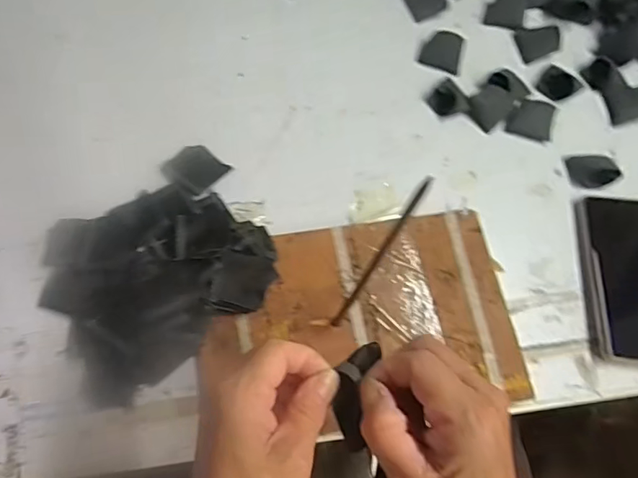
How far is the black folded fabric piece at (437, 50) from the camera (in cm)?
54.2
